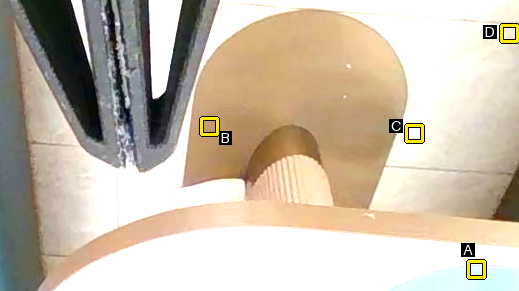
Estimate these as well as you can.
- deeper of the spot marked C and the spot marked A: the spot marked C
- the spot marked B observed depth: 114.4 cm
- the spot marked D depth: 108.5 cm
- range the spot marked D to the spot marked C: 24.3 cm
